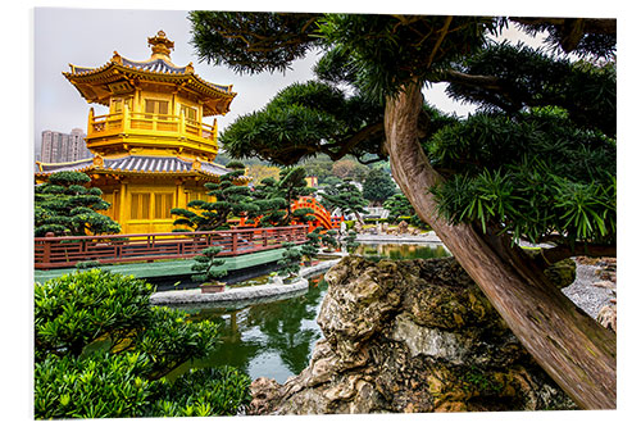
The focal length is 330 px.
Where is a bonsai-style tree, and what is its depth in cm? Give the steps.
Location: (467, 158)
Endpoints: (194, 12), (613, 254)
Size in pixels = √((613 - 194)² + (254 - 12)²) = 484 px
Physical size ≈ 305.9 cm
Depth = focal length · physical size / size in pixels = 330 · 305.9 / 484 = 208.6 cm
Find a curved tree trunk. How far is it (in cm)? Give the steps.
Location: (508, 276)
Endpoints: (385, 112), (613, 407)
Size in pixels = √((613 - 385)² + (407 - 112)²) = 373 px
Physical size ≈ 223.1 cm
Depth = focal length · physical size / size in pixels = 330 · 223.1 / 373 = 197.4 cm
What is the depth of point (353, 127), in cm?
297.1
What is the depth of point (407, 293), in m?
2.560
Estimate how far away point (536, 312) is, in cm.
192.6
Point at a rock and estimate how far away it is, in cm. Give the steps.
Location: (409, 349)
Endpoints: (258, 380), (532, 359)
Size in pixels = √((532 - 258)² + (380 - 359)²) = 275 px
Physical size ≈ 204.9 cm
Depth = focal length · physical size / size in pixels = 330 · 204.9 / 275 = 245.9 cm
